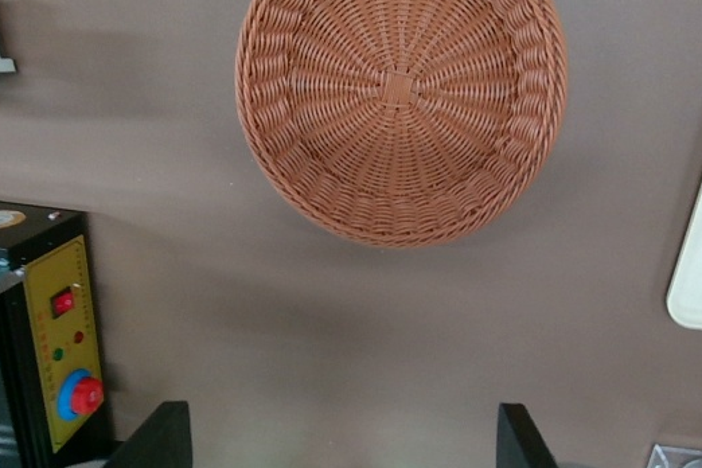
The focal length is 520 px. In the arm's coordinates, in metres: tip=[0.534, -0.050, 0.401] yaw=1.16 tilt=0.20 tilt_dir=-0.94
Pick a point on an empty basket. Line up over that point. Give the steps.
Empty basket: pixel (401, 75)
Where the gripper would land: (410, 169)
Error right in the image ~ -0.009 m
Error up in the image ~ 0.091 m
Image right, in the arm's axes = (cos(yaw), sin(yaw)) = (cos(1.16), sin(1.16)) = (0.399, 0.917)
Image up, in the arm's axes = (-sin(yaw), cos(yaw)) = (-0.917, 0.399)
Move = error right * image right + error up * image up = -0.009 * (0.399, 0.917) + 0.091 * (-0.917, 0.399) = (-0.087, 0.028) m
New position = tip + move = (0.534, -0.050) + (-0.087, 0.028) = (0.447, -0.022) m
Length of the move = sqrt((-0.087)**2 + 0.028**2) = 0.091 m
Lined up before the move (within 0.02 m)? 0.091 >= 0.02, so no
